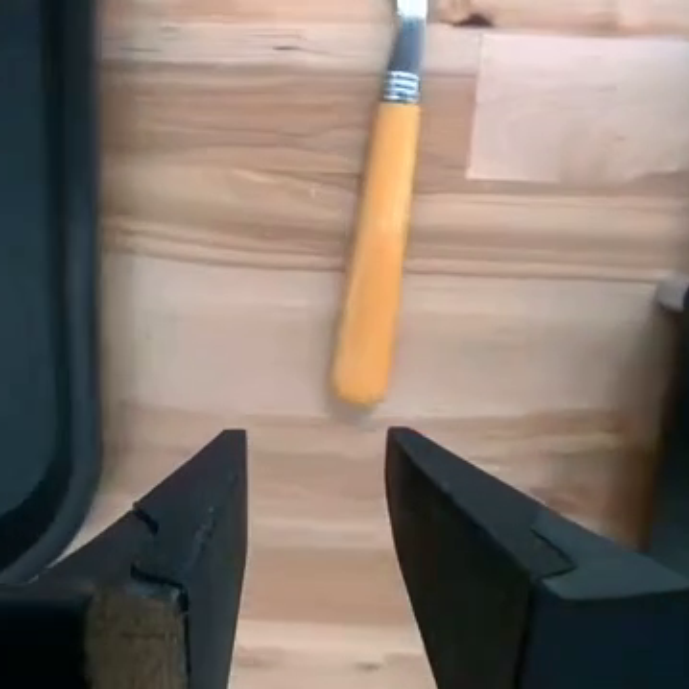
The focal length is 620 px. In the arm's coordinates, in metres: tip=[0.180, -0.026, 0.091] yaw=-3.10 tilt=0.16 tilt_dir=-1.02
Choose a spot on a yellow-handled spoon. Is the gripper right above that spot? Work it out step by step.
Yellow-handled spoon: at (382, 217)
Where the gripper would land: (320, 331)
Offset right in the image ≈ 0.019 m
Offset up in the image ≈ 0.038 m
Image right, in the arm's axes = (cos(yaw), sin(yaw)) = (cos(-3.10), sin(-3.10)) = (-0.999, -0.042)
Image up, in the arm's axes = (-sin(yaw), cos(yaw)) = (0.042, -0.999)
Move = offset right × image right + offset up × image up = 0.019 × (-0.999, -0.042) + 0.038 × (0.042, -0.999) = (-0.017, -0.039) m
New position = tip + move = (0.180, -0.026) + (-0.017, -0.039) = (0.163, -0.065) m
Length of the move = √((-0.017)² + (-0.039)²) = 0.043 m
Lined up (within 0.02 m)? 0.043 ≥ 0.02, so no
